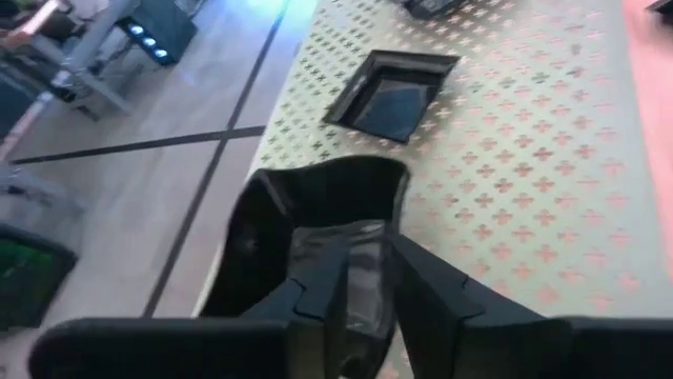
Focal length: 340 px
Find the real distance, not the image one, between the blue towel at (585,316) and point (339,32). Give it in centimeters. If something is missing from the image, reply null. null
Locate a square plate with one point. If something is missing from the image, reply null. (394,96)
